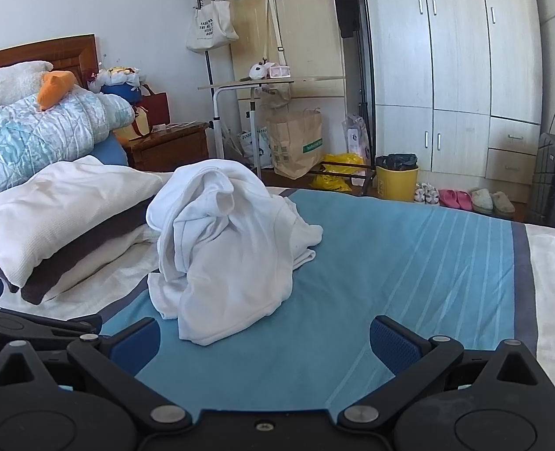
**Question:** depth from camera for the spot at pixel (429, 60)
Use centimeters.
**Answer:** 152.8 cm

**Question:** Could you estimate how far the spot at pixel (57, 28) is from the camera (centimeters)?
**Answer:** 101.9 cm

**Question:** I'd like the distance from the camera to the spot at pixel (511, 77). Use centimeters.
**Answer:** 136.8 cm

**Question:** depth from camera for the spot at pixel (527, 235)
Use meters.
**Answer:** 0.489 m

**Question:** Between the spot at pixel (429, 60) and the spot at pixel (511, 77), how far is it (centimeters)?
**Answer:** 51.3 cm

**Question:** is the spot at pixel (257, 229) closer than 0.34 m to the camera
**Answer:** no

